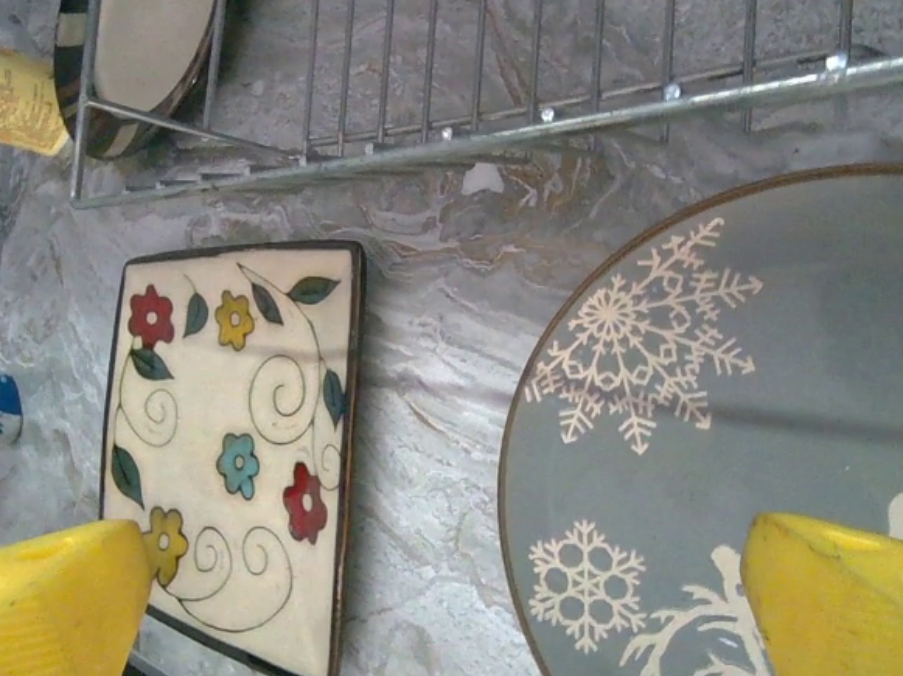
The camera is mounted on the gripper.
If the square flowered plate @ (x=237, y=367) slid sideways at a constant speed, which way, left or right, would get it out of the photo later?
A. left
B. right
B

Turned upside down by a half turn, would the image show the dish rack @ (x=830, y=75) in its right half?
A. no
B. yes
A

If only the right half of the picture were blacked out, would the dish rack @ (x=830, y=75) be mostly blacked out too?
A. yes
B. no
A

Which side of the square flowered plate @ (x=237, y=367) do I nudge, right or left, so it ends up farther from the middle of the image?
A. left
B. right
B

